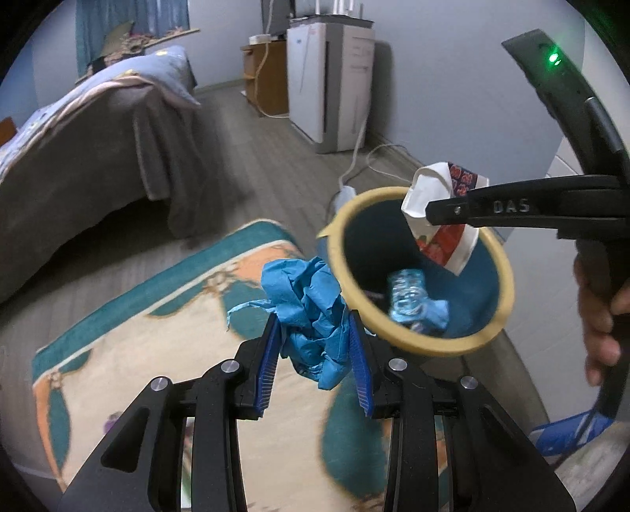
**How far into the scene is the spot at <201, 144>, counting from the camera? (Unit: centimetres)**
106.0 centimetres

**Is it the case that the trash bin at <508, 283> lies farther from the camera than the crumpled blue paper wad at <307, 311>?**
Yes

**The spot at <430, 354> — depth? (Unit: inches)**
7.8 inches

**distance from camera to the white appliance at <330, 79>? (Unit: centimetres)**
70.3 centimetres

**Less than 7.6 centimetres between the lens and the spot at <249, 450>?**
No

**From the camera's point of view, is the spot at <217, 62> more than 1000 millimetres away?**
Yes

